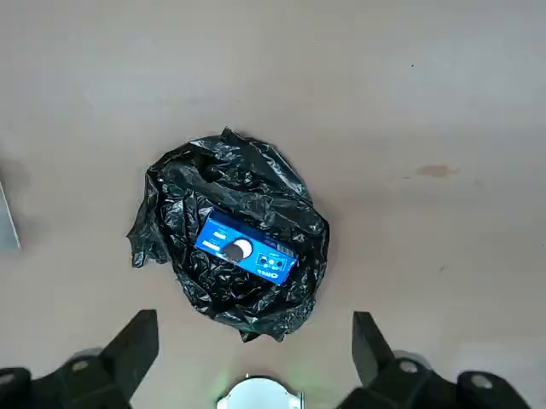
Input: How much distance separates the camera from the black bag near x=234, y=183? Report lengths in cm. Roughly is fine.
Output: 52 centimeters
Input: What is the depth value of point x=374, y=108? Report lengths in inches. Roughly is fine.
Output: 23 inches
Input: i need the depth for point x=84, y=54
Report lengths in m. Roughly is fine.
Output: 0.54 meters
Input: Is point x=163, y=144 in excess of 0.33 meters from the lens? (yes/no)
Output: Yes
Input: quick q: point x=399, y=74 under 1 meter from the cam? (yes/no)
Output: Yes
